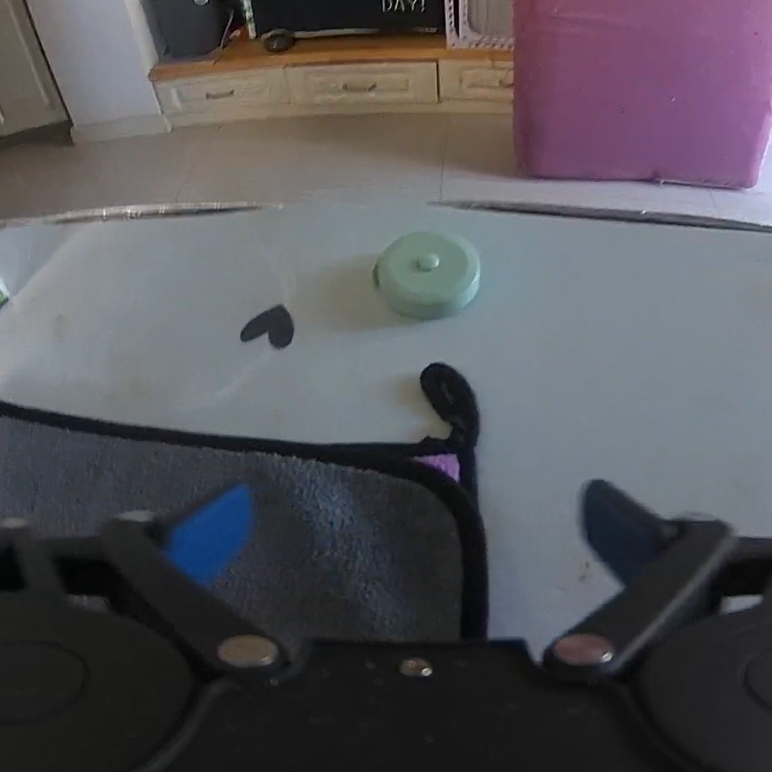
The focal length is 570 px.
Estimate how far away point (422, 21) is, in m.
1.525
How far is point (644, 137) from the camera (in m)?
1.382
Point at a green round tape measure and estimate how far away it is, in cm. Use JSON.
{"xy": [429, 286], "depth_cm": 26.9}
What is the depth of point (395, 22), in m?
1.536
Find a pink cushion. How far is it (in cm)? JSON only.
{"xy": [647, 51], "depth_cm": 120.1}
